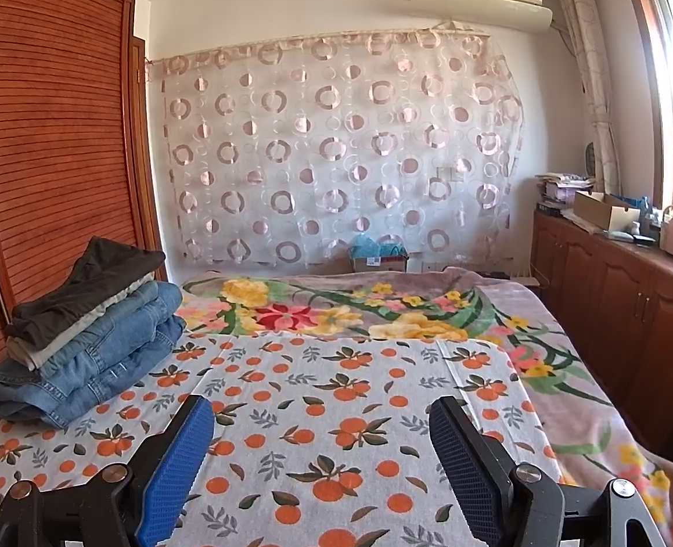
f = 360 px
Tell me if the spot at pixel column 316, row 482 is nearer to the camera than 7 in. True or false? false
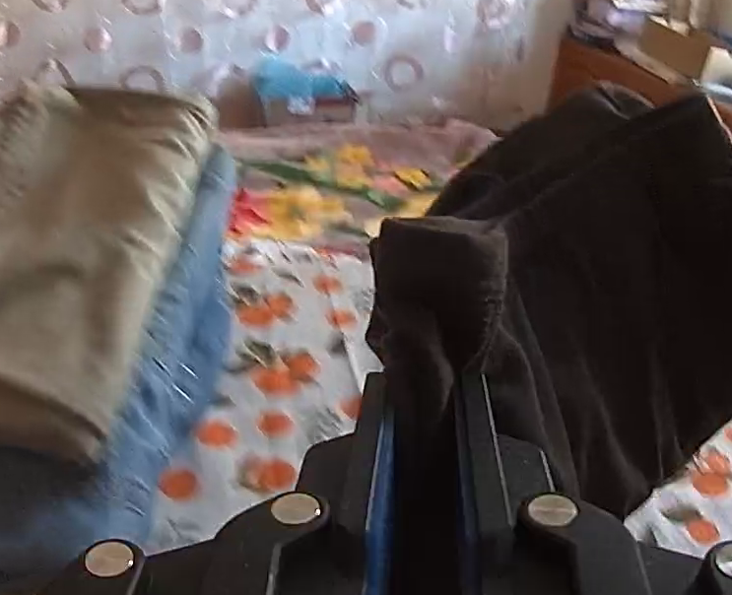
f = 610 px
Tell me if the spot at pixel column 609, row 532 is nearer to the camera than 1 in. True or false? false
